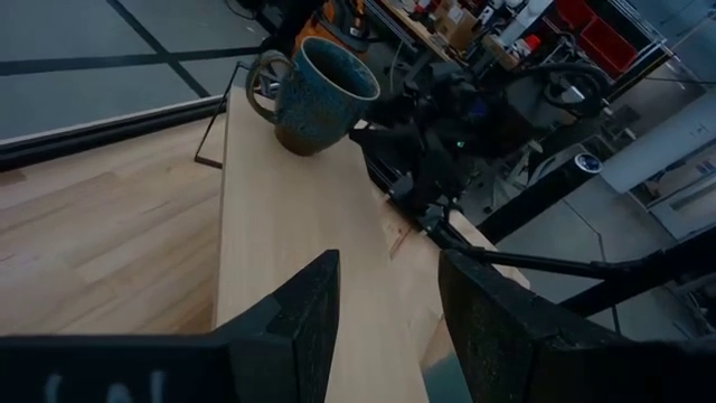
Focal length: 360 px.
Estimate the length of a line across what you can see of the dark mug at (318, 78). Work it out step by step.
Real size ~ 12.0 cm
Opposite edges: (272, 122), (349, 51)
Size in the image = sqrt((349 - 272)**2 + (122 - 51)**2) = 105 px
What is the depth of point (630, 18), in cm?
375.5
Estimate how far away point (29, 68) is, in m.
1.424
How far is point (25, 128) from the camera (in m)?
1.274
